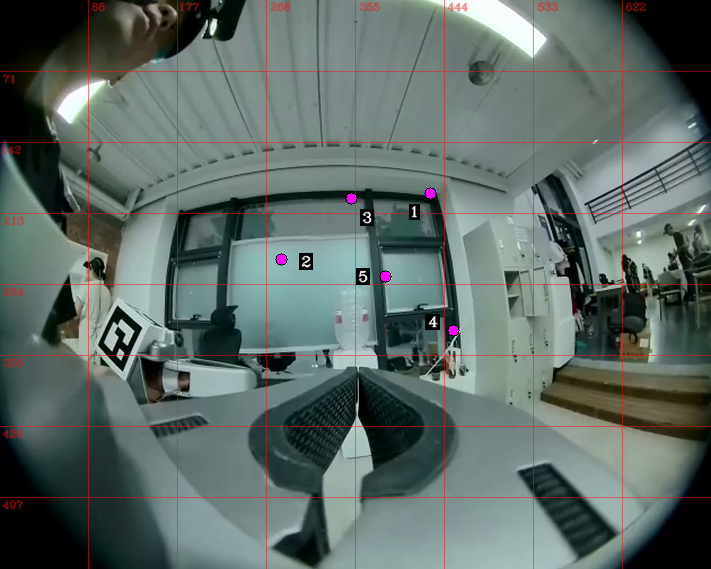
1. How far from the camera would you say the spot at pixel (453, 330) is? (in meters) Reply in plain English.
Close to 1.84 m.
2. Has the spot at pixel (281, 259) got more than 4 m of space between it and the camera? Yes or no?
no
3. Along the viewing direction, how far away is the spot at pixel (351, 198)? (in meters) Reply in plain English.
Close to 2.00 m.
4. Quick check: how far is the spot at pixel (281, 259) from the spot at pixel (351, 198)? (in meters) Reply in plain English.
Looks like 1.13 m.
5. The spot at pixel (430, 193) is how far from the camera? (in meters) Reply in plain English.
Estimated at 2.06 m.
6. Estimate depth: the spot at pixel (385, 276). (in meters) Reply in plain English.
Roughly 1.87 m.
